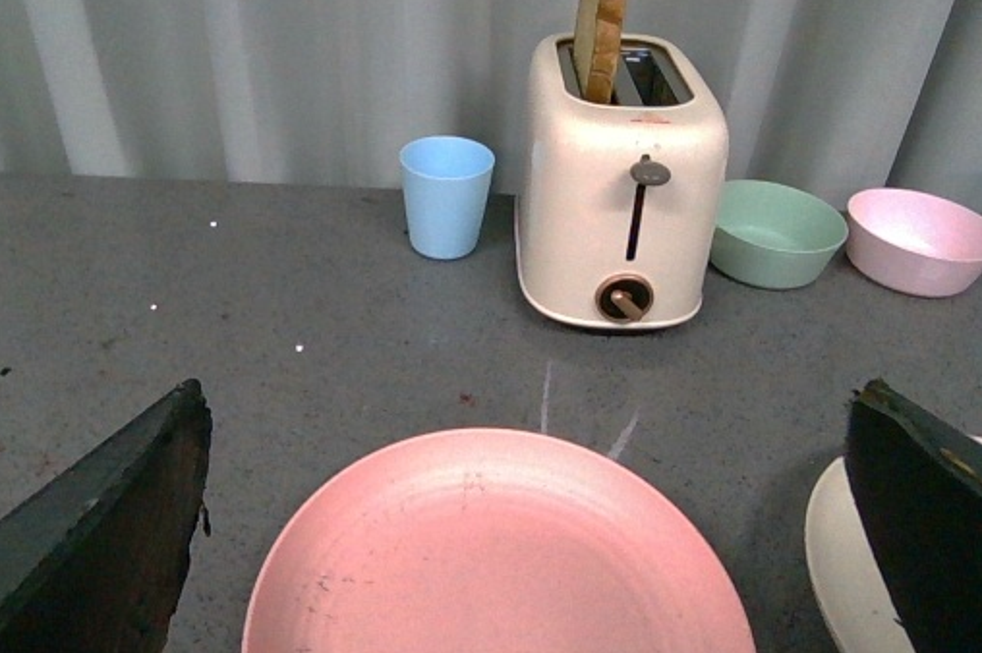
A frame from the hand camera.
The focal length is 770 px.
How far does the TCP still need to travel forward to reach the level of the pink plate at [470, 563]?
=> 0.189 m
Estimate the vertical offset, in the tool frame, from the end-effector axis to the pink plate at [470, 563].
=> 0.276 m down
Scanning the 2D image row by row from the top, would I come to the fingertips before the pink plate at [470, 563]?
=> yes
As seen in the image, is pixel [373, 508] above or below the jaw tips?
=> below
